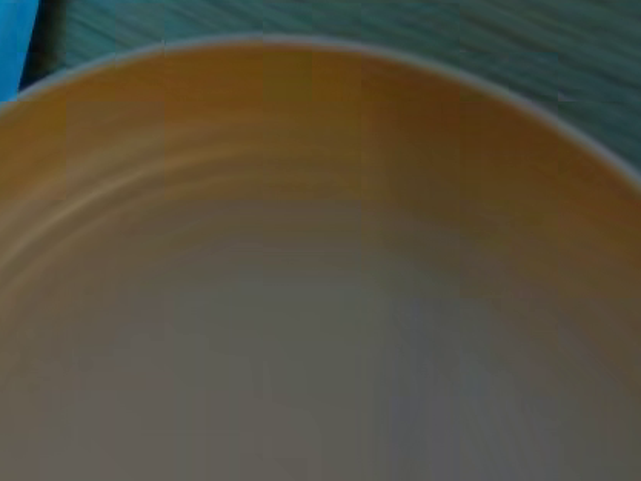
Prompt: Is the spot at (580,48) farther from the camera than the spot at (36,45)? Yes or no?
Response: no

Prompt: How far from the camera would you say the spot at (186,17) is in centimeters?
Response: 19.7 centimetres

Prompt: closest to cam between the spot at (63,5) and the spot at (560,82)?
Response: the spot at (560,82)

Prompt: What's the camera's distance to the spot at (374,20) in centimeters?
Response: 18.1 centimetres

